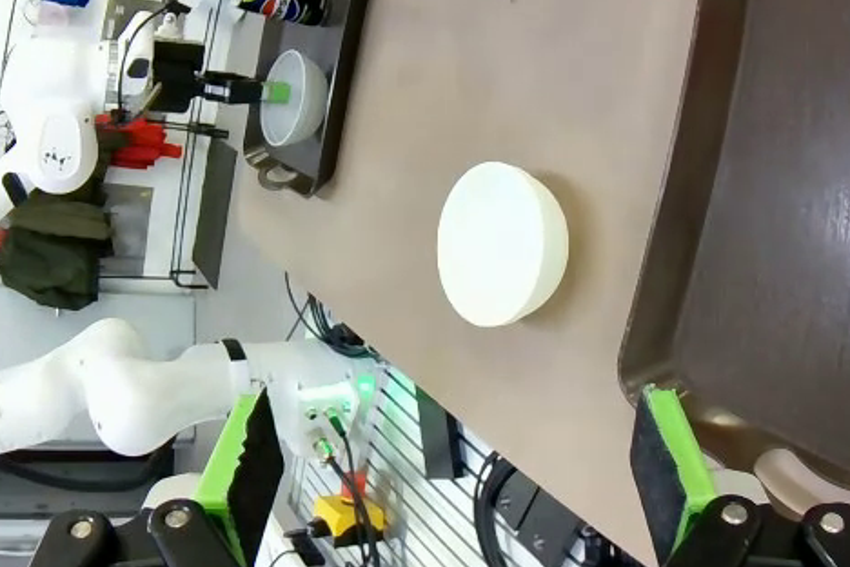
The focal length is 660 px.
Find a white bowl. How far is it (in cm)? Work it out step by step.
Pixel: (504, 224)
Edge pixels: (503, 164), (503, 324)
Size in pixels = 324 − 164 = 160 px
True size ≈ 10.6 cm
Depth = focal length × true size / size in pixels = 660 × 10.6 / 160 = 43.7 cm
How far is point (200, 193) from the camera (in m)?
4.034
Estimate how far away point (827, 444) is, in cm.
28.3
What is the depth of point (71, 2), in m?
3.174
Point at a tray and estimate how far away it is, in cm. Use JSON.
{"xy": [827, 300], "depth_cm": 29.4}
